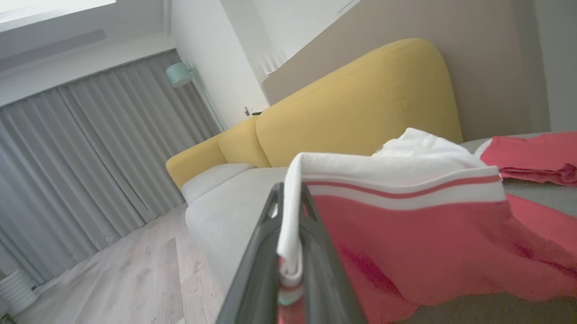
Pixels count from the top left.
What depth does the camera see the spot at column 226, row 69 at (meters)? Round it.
I'd say 2.16 m.
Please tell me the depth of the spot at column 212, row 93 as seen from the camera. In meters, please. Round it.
Its depth is about 2.85 m.
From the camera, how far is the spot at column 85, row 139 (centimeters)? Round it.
The spot at column 85, row 139 sits about 270 cm away.
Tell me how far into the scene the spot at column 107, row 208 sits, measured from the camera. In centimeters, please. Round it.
About 282 cm.
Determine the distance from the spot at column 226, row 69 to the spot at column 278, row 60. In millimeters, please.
Looks like 630 mm.
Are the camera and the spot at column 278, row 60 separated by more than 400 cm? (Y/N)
N
